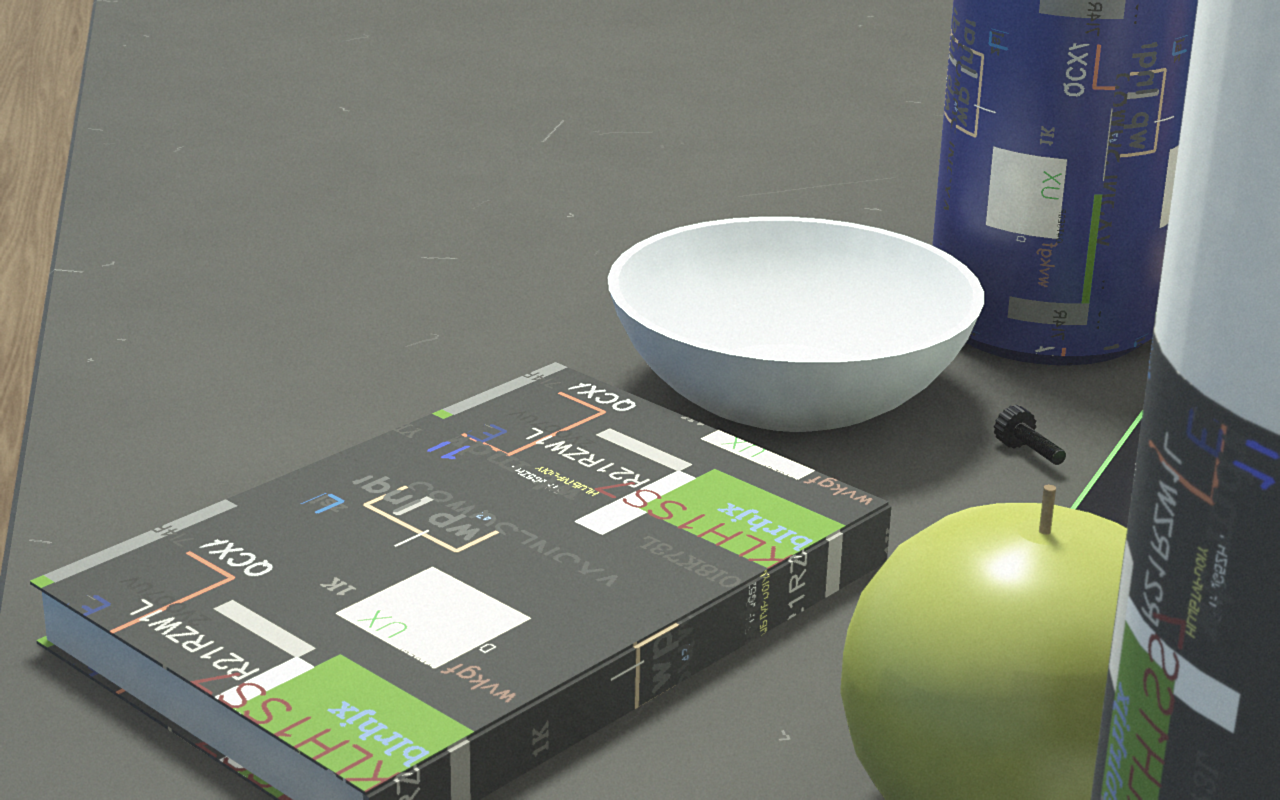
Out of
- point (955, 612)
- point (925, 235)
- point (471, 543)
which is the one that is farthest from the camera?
point (925, 235)

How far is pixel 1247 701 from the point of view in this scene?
1.075ft

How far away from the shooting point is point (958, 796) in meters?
0.442

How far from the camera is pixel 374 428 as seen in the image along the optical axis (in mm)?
653

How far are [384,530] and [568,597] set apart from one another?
0.057 metres

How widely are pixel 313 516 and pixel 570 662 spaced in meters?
0.095

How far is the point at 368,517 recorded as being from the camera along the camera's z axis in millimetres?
567

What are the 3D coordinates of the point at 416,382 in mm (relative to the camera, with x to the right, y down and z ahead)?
(-68, -5, 682)

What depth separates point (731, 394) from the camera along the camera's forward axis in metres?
0.629

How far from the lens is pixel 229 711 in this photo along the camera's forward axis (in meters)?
0.493

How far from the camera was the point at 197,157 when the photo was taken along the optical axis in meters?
0.861

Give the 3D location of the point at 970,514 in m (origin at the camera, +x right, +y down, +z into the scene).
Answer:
(0.069, 0.024, 0.468)

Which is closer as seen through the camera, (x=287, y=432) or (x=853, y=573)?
(x=853, y=573)

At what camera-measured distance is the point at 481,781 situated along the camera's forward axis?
1.600 ft

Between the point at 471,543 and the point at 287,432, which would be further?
the point at 287,432

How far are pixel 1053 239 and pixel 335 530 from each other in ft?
0.818

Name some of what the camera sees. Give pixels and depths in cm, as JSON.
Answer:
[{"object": "bowl", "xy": [794, 314], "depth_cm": 70.9}, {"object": "book", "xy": [459, 591], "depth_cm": 53.5}]

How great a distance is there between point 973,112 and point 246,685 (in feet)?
1.002
